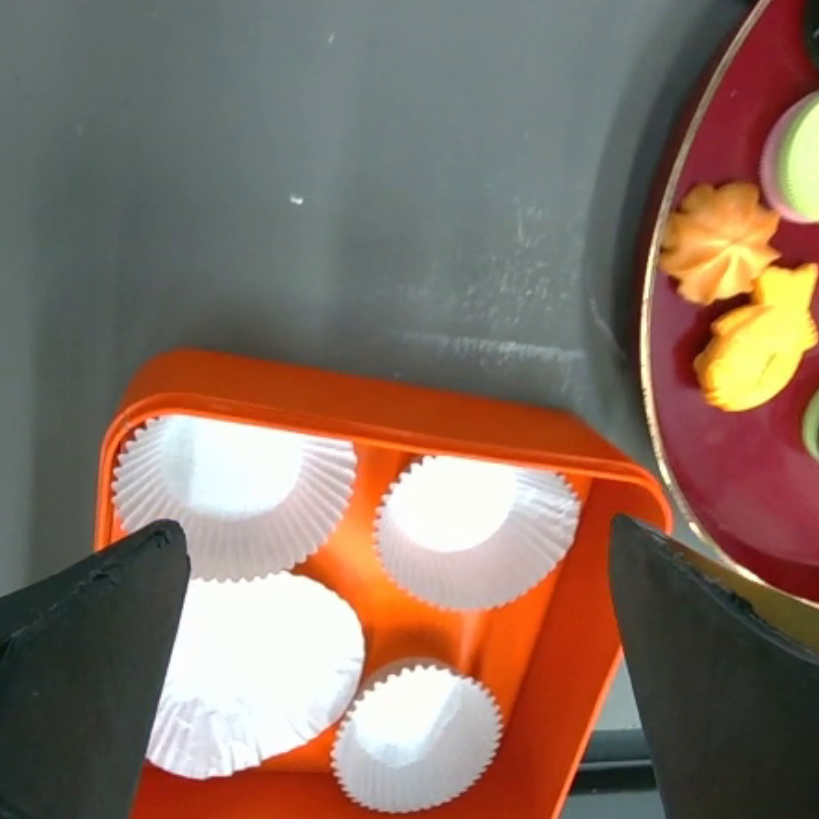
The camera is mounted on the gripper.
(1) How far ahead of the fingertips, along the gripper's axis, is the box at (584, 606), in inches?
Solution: ~2.1 in
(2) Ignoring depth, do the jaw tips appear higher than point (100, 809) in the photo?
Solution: yes
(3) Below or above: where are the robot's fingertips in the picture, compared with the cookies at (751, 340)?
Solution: below
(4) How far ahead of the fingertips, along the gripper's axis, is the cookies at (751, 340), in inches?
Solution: ~4.7 in
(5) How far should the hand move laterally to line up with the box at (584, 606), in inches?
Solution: right 3.0 in
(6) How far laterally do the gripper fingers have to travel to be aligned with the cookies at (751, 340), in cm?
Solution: right 13.2 cm
